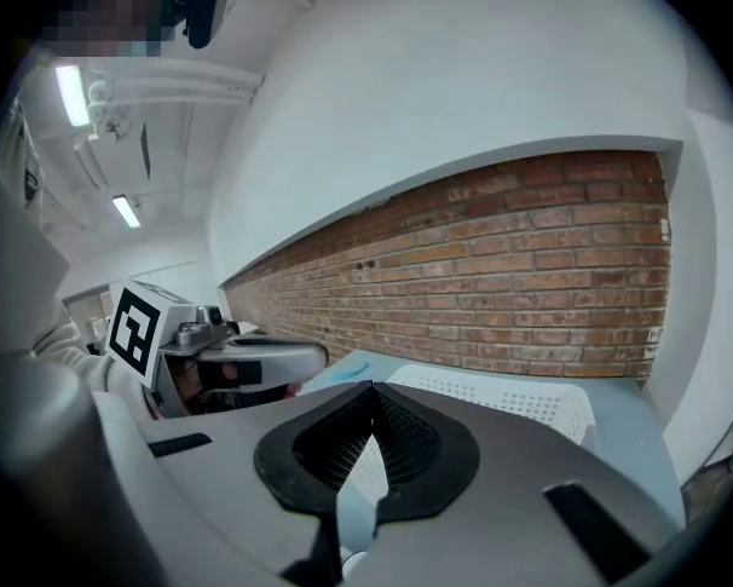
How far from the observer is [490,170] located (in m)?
0.399

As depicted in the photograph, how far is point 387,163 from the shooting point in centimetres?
46.1

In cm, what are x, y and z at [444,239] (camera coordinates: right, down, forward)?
(25.4, -17.8, 55.1)

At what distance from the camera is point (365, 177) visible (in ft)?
1.701

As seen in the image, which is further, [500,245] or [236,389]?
[500,245]

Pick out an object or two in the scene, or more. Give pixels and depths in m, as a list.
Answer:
- basket (517,397): 0.238 m

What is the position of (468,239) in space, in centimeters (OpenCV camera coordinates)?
(31.5, -16.9, 50.3)

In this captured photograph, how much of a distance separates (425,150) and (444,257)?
12.93 inches

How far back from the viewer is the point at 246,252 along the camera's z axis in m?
1.378

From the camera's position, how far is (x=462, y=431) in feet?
0.168

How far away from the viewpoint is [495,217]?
17.14 inches

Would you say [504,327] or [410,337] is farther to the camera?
[410,337]

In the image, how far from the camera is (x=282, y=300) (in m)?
1.429

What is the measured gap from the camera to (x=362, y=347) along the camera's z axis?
945 mm

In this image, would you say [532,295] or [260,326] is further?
[260,326]

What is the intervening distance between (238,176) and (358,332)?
1.624m

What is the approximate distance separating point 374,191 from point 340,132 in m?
0.292

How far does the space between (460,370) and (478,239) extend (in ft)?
1.551
